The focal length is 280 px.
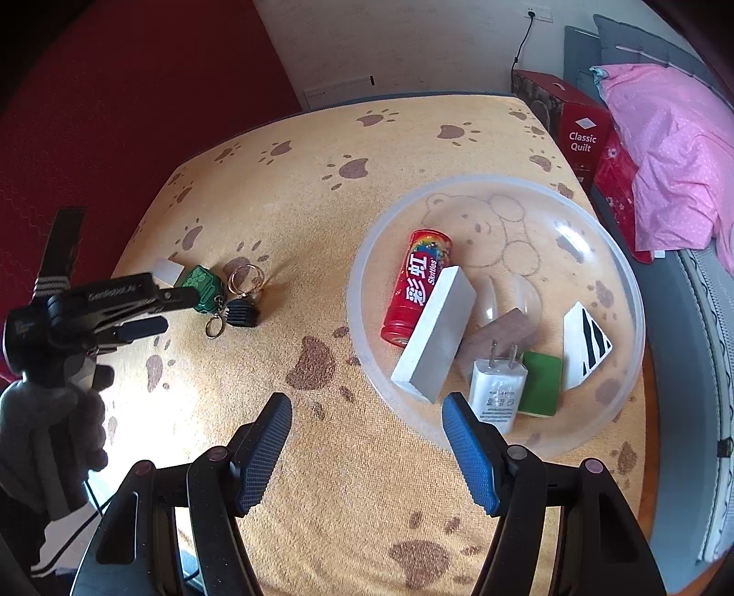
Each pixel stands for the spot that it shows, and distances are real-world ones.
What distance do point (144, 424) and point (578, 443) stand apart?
0.397m

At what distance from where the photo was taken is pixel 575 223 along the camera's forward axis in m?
0.193

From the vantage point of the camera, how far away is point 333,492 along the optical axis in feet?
0.567

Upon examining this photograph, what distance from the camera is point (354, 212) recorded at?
27.2 centimetres

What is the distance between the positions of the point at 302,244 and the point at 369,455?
203 millimetres

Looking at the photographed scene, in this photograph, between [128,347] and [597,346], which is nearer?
[597,346]

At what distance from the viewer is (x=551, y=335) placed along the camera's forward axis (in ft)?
0.592

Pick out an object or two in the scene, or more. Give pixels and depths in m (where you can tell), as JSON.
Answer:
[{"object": "clear bowl", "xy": [597, 257]}, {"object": "table", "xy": [321, 151], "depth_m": 0.338}]

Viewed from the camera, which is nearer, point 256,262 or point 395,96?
point 256,262

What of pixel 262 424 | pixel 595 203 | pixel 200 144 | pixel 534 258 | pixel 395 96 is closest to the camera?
pixel 262 424

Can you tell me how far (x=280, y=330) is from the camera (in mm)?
235

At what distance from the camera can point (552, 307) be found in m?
0.188

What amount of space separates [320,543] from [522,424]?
16.6 cm

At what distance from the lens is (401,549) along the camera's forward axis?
146mm

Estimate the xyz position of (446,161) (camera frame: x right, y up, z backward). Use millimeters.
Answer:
(89, 185, -278)

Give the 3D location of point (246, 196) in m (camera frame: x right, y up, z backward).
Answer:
(-0.169, 0.175, -0.337)

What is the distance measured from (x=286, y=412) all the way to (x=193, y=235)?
35.3 centimetres

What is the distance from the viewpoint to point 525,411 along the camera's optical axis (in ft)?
0.495
